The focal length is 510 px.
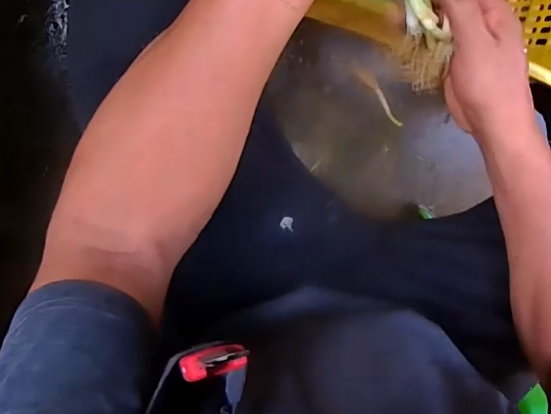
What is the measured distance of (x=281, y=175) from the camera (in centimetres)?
42.4

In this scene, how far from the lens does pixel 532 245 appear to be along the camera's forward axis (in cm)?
35.7

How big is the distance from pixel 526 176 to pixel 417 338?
0.144 metres

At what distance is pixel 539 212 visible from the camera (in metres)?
0.342

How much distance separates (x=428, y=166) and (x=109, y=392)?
77.1cm

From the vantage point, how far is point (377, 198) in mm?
911

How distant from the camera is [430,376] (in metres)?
0.305

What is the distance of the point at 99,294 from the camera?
0.260 meters

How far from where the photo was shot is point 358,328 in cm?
35.7

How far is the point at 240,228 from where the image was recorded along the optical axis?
0.399 meters

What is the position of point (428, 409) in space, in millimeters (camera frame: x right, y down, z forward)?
(83, 117, 267)

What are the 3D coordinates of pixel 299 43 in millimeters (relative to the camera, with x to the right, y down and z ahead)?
(36, -270, 820)

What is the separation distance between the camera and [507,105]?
32.9 centimetres

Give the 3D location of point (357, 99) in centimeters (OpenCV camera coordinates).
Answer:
(13.8, -18.2, 84.8)
